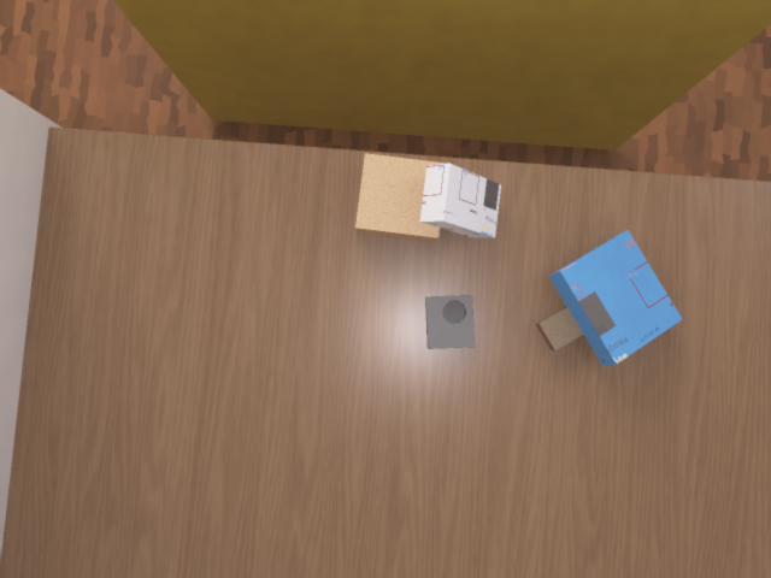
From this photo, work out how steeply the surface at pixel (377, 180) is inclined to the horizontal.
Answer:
Approx. 0 deg.
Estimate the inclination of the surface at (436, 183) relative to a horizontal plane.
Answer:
Approx. 44 deg.
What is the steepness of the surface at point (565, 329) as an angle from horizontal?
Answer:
Approx. 0 deg.
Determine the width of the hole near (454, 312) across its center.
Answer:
Approx. 3.1 cm.
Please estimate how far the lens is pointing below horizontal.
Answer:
Approx. 86 deg.
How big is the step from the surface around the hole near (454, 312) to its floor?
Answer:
Approx. 1.2 cm.
